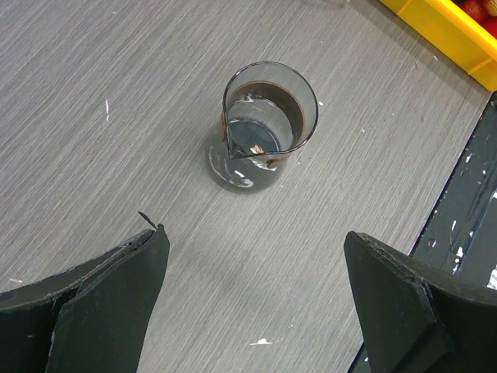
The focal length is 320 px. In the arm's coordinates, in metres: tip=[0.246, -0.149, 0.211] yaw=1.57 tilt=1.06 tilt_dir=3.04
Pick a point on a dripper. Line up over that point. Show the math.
Dripper: pixel (264, 123)
Spot straight below the gripper: (226, 248)
Error right in the picture ≈ 0.040 m
Error up in the picture ≈ 0.138 m
Picture right, in the arm's axes = (cos(yaw), sin(yaw)) = (cos(1.57), sin(1.57)) = (0.001, 1.000)
Picture up, in the arm's axes = (-sin(yaw), cos(yaw)) = (-1.000, 0.001)
Move = error right · picture right + error up · picture up = 0.040 · (0.001, 1.000) + 0.138 · (-1.000, 0.001) = (-0.138, 0.040) m
Goal = tip + move = (0.246, -0.149) + (-0.138, 0.040) = (0.108, -0.109) m
Length of the move = √((-0.138)² + 0.040²) = 0.144 m
Already lined up (within 0.02 m)? 0.144 ≥ 0.02, so no
